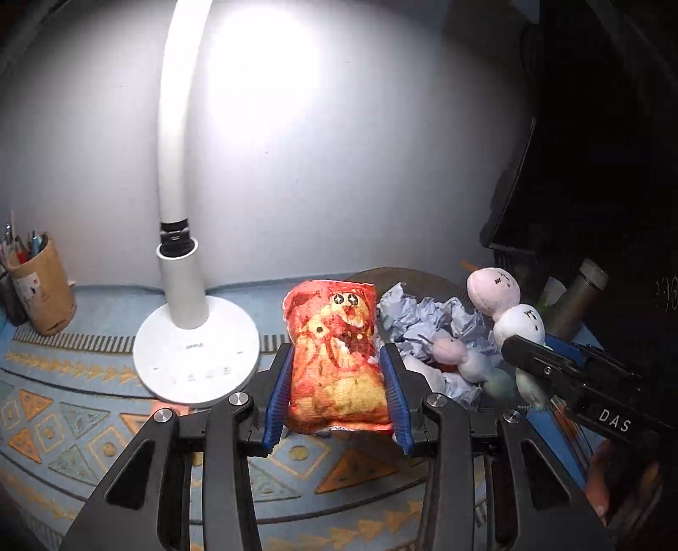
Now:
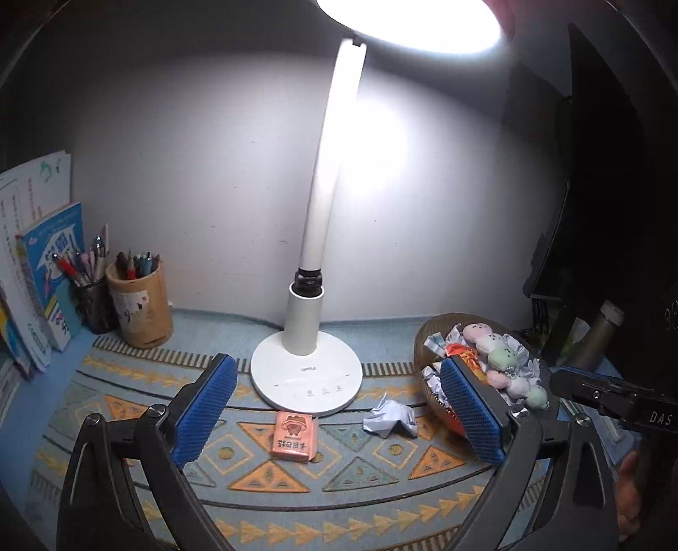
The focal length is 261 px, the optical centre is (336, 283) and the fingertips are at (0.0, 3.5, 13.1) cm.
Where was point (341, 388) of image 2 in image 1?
[230, 370]
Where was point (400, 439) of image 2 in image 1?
[306, 438]
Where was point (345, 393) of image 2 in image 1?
[233, 376]
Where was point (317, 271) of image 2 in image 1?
[181, 223]
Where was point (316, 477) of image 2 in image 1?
[197, 484]
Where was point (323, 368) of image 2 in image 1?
[211, 344]
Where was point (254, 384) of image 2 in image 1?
[135, 368]
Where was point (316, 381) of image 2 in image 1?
[201, 362]
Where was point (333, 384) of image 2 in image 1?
[221, 365]
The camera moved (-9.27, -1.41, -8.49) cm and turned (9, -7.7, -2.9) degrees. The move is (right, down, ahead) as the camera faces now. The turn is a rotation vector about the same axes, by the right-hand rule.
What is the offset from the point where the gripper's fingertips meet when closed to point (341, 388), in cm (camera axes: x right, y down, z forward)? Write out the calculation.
Same point in image 1: (230, 370)
Lens distortion: too large to triangulate
Estimated depth ≈ 33.0 cm
Right of the camera ≈ 0.7 cm
Down from the camera ≈ 14.1 cm
From the fingertips = (right, down, depth) − fingertips = (0.7, 14.1, 33.0) − (0.0, 3.5, 13.1) = (0.7, 10.6, 19.9) cm
Between the fingers? no
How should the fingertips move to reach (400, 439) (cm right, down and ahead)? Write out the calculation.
Same point in image 1: (306, 438)
Lens distortion: too large to triangulate
Estimated depth ≈ 28.6 cm
Right of the camera ≈ 8.3 cm
Down from the camera ≈ 20.1 cm
From the fingertips = (right, down, depth) − fingertips = (8.3, 20.1, 28.6) − (0.0, 3.5, 13.1) = (8.3, 16.6, 15.5) cm
Between the fingers? no
